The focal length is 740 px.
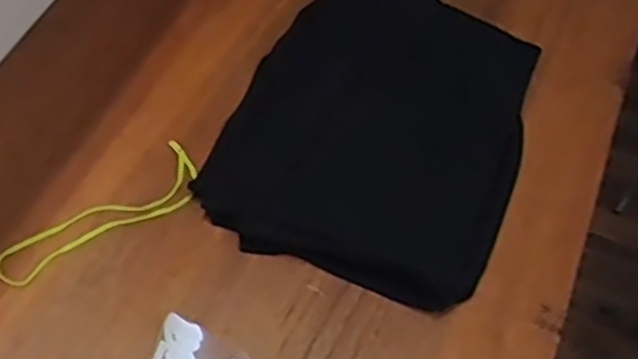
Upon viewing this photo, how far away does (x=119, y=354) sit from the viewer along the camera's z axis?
2.893 ft

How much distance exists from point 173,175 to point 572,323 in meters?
1.226

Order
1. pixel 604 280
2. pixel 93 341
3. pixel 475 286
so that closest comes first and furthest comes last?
pixel 93 341, pixel 475 286, pixel 604 280

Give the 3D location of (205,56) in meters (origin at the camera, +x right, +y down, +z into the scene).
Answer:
(-0.181, -0.193, 1.163)

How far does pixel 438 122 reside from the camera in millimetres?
1095

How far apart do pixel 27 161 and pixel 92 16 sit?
12.61 inches

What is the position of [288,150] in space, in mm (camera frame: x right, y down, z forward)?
(-46, -42, 1076)

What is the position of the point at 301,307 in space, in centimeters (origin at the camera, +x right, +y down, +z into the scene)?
(-2.3, 16.1, 93.5)

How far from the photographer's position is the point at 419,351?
922mm

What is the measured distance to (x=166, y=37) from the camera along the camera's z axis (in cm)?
120.7

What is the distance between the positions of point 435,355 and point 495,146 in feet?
1.082

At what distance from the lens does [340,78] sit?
1.129 meters

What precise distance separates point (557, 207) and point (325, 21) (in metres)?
0.436

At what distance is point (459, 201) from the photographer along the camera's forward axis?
3.417 ft

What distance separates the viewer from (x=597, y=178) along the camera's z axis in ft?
3.695

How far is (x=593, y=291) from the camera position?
1.924 m

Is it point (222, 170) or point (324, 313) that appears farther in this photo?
point (222, 170)

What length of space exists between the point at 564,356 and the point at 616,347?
131 millimetres

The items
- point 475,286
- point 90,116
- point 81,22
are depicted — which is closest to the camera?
point 475,286

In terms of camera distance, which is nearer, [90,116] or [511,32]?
[90,116]

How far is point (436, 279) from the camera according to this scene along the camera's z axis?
0.981m

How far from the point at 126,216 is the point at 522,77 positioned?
62.3cm
